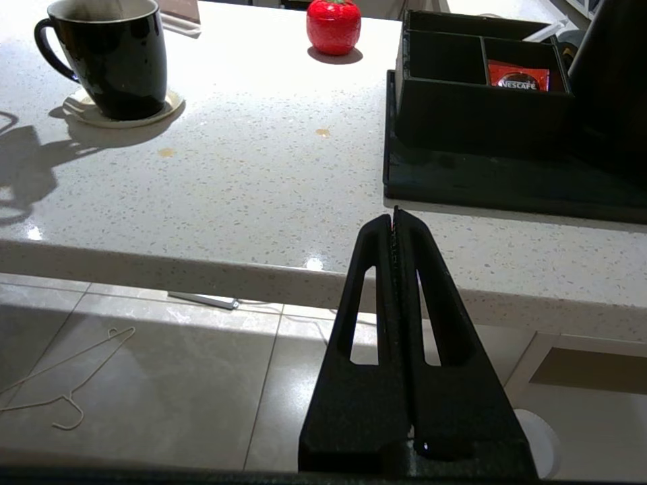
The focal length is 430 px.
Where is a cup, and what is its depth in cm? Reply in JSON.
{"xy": [108, 29], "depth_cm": 36.4}
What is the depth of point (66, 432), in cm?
104.5
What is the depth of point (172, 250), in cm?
31.0
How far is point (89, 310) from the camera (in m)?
1.280
